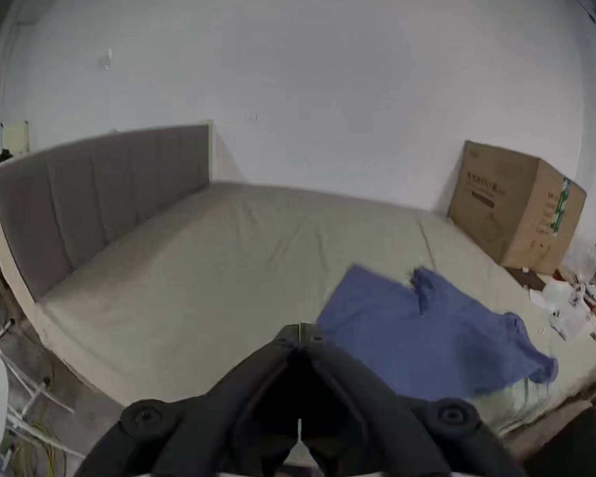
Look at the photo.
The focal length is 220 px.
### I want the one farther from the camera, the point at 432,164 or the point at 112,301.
Comparing the point at 432,164 with the point at 112,301, the object at greater depth is the point at 432,164.

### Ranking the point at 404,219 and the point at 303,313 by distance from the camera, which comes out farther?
Of the point at 404,219 and the point at 303,313, the one with the larger depth is the point at 404,219.

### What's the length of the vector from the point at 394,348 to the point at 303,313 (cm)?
In the real scene, the point at 394,348 and the point at 303,313 are separated by 19.6 centimeters, point to point.

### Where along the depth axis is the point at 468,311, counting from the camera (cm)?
The point at 468,311 is at a depth of 45.1 centimeters.

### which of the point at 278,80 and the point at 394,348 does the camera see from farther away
Measured from the camera, the farther of the point at 278,80 and the point at 394,348 is the point at 278,80.

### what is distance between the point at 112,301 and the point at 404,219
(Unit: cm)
The distance separating the point at 112,301 and the point at 404,219 is roughly 115.6 centimeters.

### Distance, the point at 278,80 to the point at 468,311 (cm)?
As the crow flies, the point at 278,80 to the point at 468,311 is 130.6 centimeters.

